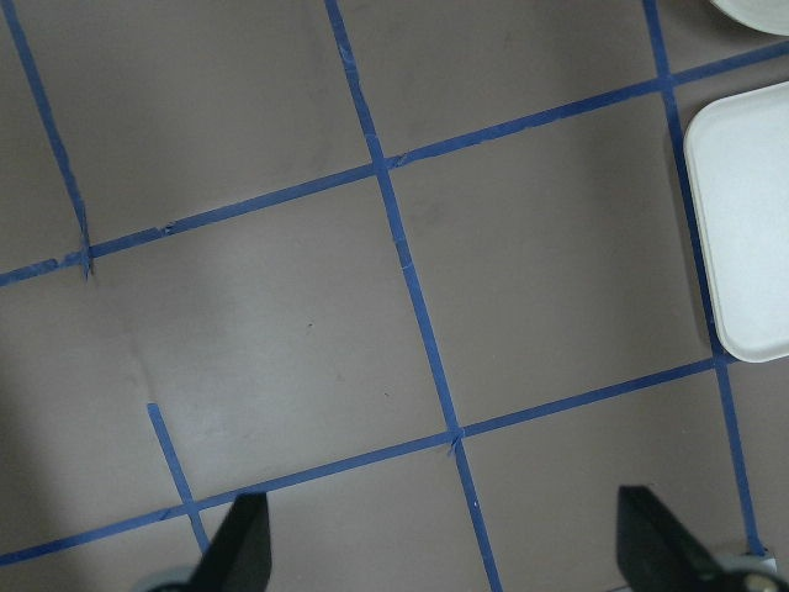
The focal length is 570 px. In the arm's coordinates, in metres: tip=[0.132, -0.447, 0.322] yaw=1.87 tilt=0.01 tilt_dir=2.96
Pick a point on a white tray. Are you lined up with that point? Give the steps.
White tray: at (737, 136)
Spot straight below the gripper: (410, 324)
Offset right in the picture: about 0.268 m
Offset up in the picture: about 0.150 m
Picture right, in the arm's axes = (cos(yaw), sin(yaw)) = (cos(1.87), sin(1.87)) = (-0.295, 0.956)
Picture up, in the arm's axes = (-sin(yaw), cos(yaw)) = (-0.956, -0.295)
Move = offset right * picture right + offset up * picture up = 0.268 * (-0.295, 0.956) + 0.150 * (-0.956, -0.295) = (-0.222, 0.212) m
New position = tip + move = (0.132, -0.447) + (-0.222, 0.212) = (-0.090, -0.235) m
Distance to move = sqrt((-0.222)^2 + 0.212^2) = 0.307 m
Lined up (within 0.02 m)? 0.307 >= 0.02, so no
